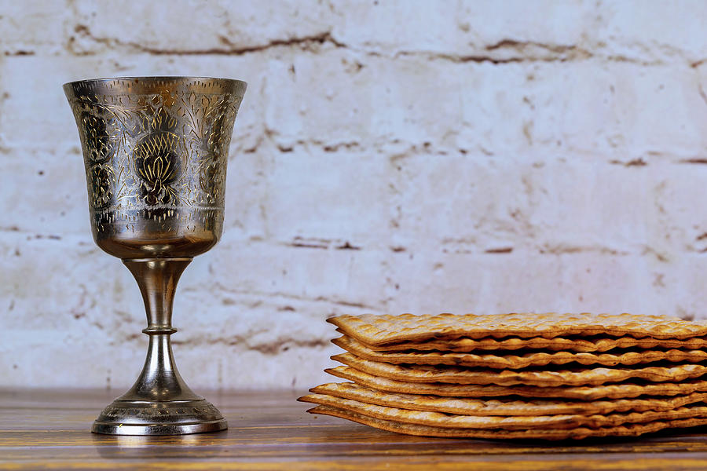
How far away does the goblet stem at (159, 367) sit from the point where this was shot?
51.6 centimetres

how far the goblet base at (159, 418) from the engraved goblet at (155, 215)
7.9 centimetres

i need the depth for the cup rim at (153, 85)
49.8 centimetres

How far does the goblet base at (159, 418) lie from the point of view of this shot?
50.0 centimetres

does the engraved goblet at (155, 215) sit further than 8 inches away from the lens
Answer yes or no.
yes

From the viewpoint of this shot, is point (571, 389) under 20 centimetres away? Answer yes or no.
no

